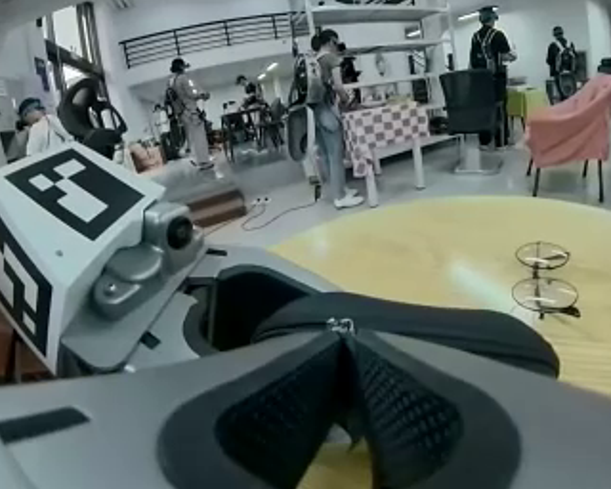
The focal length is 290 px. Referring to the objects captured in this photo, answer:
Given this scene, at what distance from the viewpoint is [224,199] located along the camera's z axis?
278.6 cm

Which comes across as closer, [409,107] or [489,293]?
[489,293]

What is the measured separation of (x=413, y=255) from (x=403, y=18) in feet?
13.18

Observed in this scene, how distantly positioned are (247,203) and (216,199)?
1.228 ft

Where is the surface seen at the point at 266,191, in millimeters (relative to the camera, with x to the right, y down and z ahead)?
(-453, -588, 3255)

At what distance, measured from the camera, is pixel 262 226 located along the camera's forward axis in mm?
2485

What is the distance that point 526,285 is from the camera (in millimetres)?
224

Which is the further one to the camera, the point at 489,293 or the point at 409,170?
the point at 409,170

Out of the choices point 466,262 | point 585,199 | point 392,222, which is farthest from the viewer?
point 585,199

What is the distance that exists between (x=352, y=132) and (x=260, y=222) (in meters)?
1.12

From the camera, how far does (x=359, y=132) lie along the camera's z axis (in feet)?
6.60

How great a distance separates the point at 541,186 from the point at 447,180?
838mm

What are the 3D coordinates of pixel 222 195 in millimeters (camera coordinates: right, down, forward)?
(-816, -457, 2778)

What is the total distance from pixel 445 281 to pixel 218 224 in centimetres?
269.2

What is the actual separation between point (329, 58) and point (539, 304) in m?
2.20

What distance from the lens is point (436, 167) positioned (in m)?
2.78

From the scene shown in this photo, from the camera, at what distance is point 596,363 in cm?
13.8

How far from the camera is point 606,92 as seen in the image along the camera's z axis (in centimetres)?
105.0

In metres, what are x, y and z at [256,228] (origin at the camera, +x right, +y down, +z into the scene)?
(-0.416, -0.133, 2.475)

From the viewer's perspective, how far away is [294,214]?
2532 mm

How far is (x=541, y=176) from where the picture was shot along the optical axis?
193.1 cm

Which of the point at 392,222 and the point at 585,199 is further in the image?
the point at 585,199

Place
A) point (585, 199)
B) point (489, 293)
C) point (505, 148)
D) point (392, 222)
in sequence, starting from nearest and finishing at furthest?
point (489, 293), point (392, 222), point (585, 199), point (505, 148)
